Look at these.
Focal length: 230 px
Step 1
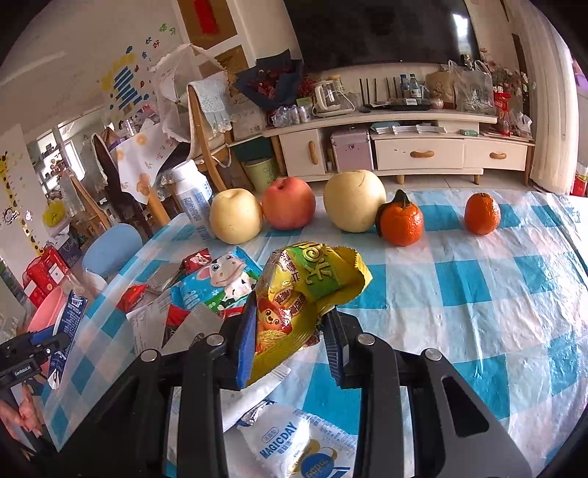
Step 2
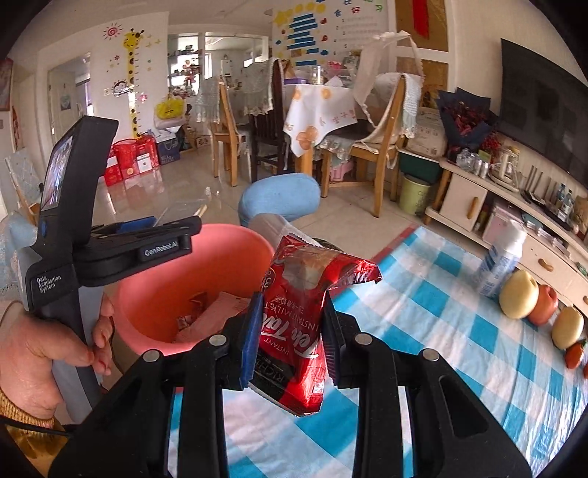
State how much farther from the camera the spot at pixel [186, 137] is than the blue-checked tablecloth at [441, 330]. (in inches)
100.5
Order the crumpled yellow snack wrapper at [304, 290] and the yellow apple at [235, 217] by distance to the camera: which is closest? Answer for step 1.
crumpled yellow snack wrapper
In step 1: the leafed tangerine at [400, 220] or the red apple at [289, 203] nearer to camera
leafed tangerine
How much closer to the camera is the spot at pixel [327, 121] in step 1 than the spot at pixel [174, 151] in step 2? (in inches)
56.1
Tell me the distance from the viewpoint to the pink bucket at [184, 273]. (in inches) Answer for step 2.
13.5
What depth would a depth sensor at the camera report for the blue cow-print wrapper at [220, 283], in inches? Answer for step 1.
9.1
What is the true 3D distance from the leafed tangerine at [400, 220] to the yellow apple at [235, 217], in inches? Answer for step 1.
8.1
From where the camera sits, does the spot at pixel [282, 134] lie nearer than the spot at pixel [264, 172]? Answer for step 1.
Yes
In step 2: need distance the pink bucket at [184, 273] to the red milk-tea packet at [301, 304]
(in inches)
11.6
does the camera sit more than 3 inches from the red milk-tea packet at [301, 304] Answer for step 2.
Yes
